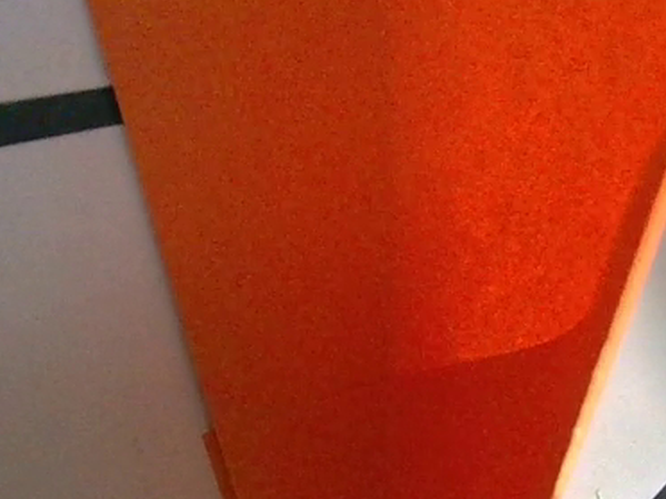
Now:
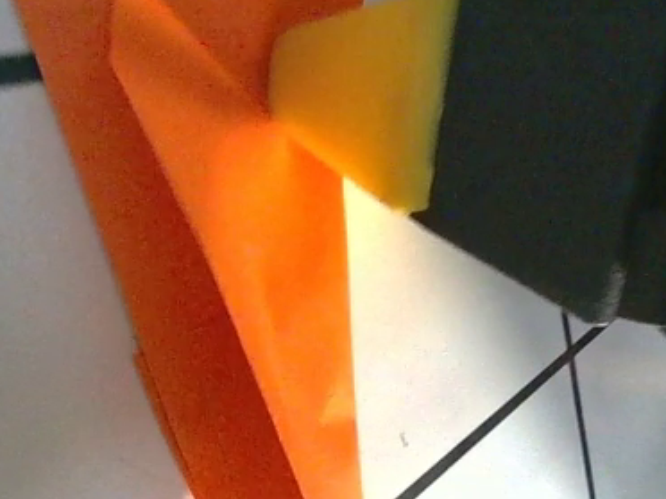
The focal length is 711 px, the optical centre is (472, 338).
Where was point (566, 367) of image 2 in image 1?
out of view
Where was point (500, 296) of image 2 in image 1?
out of view
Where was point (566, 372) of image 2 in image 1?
out of view
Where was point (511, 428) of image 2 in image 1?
out of view
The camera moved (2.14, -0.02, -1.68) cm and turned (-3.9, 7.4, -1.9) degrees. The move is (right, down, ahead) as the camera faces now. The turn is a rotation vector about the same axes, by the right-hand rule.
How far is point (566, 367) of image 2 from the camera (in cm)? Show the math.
In image 1: out of view, so can't triangulate
Estimated depth ≈ 21.8 cm
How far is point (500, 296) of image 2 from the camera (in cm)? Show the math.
In image 1: out of view, so can't triangulate
Estimated depth ≈ 18.7 cm
